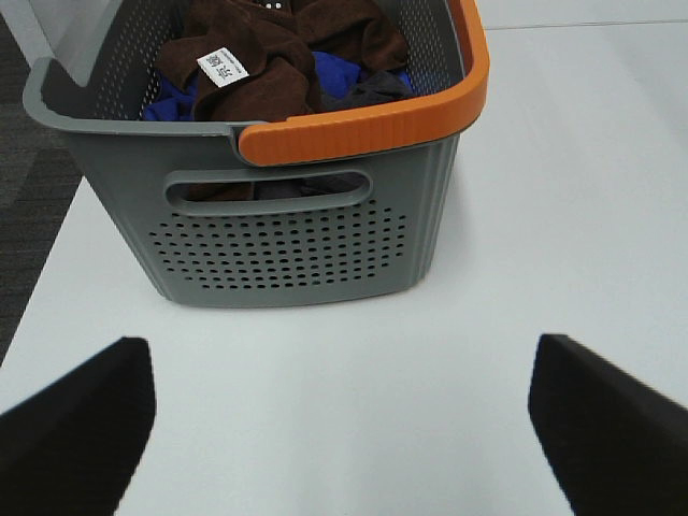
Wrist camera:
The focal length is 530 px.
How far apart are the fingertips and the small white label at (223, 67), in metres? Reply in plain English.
Straight-line range from the fingertips to the small white label at (223, 67): 0.347 m.

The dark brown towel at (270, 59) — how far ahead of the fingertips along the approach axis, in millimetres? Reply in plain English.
The dark brown towel at (270, 59) lies ahead of the gripper tips, along the gripper axis, by 359 mm.

